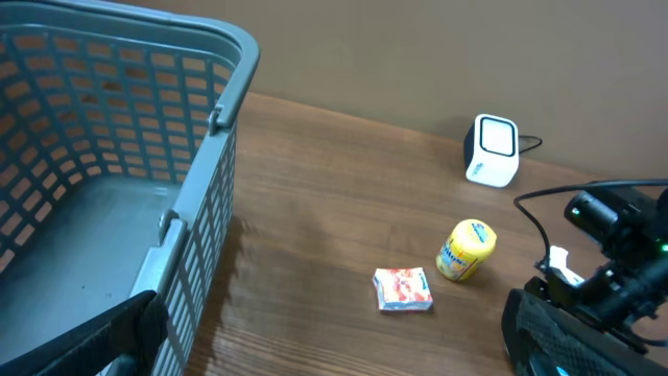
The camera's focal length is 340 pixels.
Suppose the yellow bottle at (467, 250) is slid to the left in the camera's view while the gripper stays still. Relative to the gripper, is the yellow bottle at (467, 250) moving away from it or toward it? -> toward it
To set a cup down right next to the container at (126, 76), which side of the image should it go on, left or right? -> left
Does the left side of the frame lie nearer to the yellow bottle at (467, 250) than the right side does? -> no
